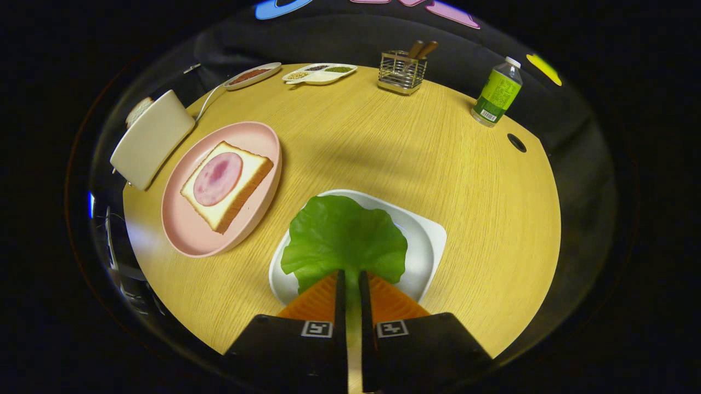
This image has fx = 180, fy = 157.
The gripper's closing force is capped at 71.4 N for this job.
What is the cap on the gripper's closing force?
The closing force is capped at 71.4 N.
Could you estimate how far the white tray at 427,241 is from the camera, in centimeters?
15.4
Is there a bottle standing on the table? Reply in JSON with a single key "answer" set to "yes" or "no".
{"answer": "yes"}
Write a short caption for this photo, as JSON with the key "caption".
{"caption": "A gripper holds a green leaf over a white dish, beside a pink plate with a slice of bread topped with a round pink slice"}
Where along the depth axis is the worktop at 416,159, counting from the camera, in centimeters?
21.2
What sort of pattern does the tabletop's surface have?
Light wood grain
